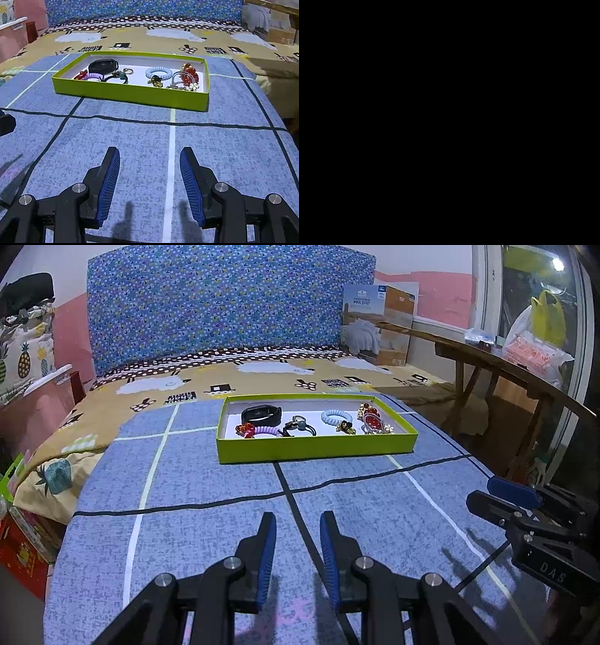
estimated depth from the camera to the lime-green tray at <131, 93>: 27.9 cm
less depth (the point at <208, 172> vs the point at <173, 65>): The point at <208, 172>
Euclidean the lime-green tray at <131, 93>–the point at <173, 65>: 15.6 cm
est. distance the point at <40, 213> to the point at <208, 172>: 8.5 cm
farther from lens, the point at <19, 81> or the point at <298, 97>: The point at <298, 97>
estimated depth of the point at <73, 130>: 23.6 cm
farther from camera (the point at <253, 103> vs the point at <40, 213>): The point at <253, 103>
